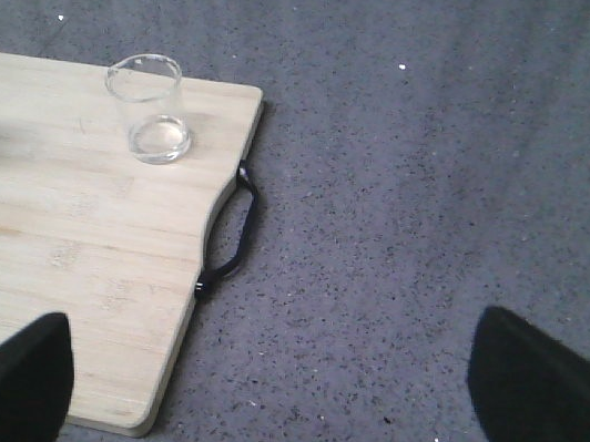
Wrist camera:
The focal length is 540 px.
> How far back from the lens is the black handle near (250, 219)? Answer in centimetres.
36.0 centimetres
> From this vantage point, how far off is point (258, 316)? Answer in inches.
12.9 inches
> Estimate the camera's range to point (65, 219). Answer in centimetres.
34.7 centimetres
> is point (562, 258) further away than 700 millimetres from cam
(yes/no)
no
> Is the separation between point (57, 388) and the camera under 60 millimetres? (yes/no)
no
